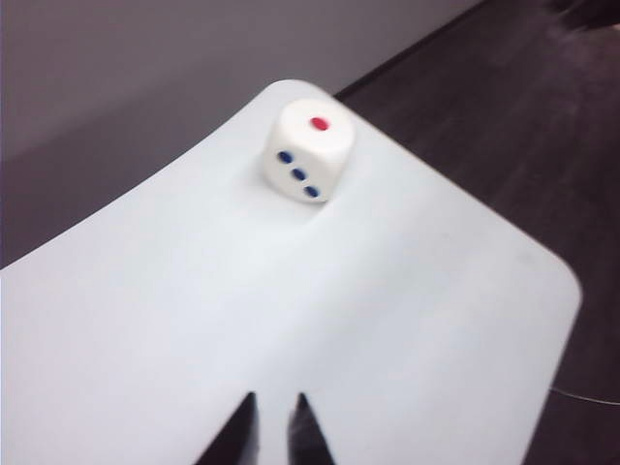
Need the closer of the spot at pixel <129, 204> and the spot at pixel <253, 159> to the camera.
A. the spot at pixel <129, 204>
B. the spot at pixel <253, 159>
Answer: A. the spot at pixel <129, 204>
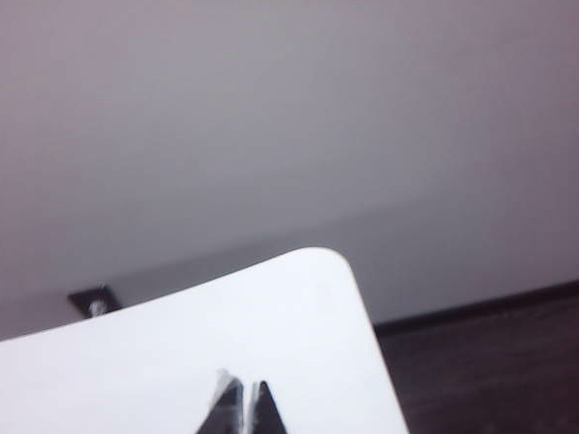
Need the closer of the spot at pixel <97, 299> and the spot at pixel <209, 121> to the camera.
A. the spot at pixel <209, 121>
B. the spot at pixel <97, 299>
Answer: A. the spot at pixel <209, 121>
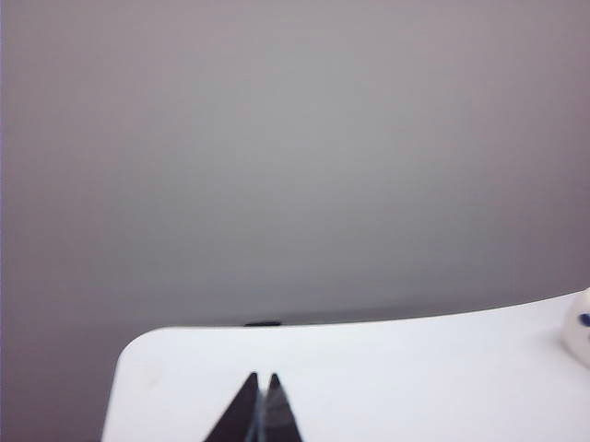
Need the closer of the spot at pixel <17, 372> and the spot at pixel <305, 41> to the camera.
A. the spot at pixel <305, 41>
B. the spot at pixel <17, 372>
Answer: A. the spot at pixel <305, 41>
